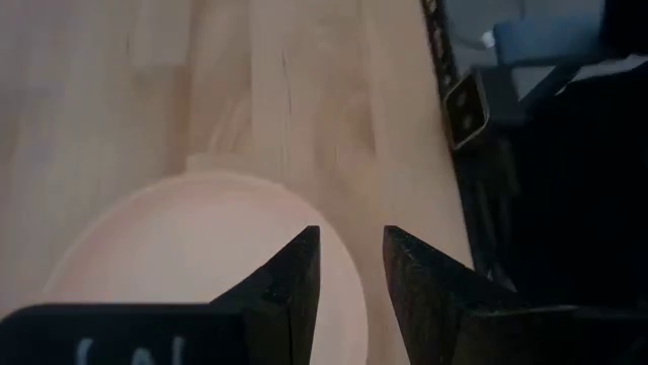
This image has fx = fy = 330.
**Am I right that point (166, 102) is closer to the camera than point (47, 250), or not?
A) Yes
B) No**
B

**Am I right that point (61, 261) is closer to the camera than point (257, 90), or not?
A) Yes
B) No**
A

**How far is point (344, 283) away from point (458, 135)?
A) 0.136 m
B) 0.629 m
C) 0.292 m**
A

**What's the camera depth reading for point (344, 283)?
A) 0.450 m
B) 0.220 m**
B

